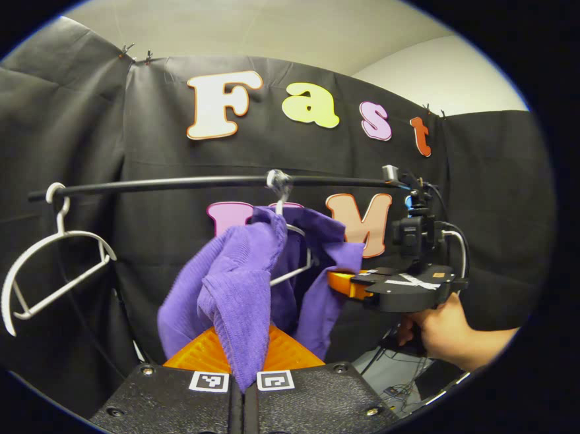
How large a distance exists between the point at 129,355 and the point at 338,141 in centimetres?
119.7

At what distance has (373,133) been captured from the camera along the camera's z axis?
784mm

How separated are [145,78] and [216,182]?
751 millimetres

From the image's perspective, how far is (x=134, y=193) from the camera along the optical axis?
1.686ft

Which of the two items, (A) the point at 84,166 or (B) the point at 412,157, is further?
(B) the point at 412,157

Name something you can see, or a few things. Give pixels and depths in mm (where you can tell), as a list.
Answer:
- black rail (190, 184): 265 mm
- purple ribbed garment (236, 288)
- empty white hanger (48, 274)

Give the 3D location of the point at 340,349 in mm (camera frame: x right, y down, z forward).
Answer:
(292, 723, 830)

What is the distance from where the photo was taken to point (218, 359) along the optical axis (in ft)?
0.254

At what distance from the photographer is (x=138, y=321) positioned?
0.522 metres

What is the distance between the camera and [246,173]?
64.9 cm

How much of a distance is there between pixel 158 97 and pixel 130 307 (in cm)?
88.2

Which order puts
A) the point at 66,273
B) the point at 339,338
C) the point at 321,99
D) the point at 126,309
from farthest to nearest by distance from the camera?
1. the point at 339,338
2. the point at 321,99
3. the point at 126,309
4. the point at 66,273

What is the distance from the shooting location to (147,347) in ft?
1.728

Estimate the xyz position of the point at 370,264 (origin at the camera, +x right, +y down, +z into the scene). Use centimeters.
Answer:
(33.8, 21.3, 80.4)

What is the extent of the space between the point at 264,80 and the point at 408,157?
0.732m

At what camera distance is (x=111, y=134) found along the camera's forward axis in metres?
0.428

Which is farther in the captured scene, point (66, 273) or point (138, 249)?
point (138, 249)

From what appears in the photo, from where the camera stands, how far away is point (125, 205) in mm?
498
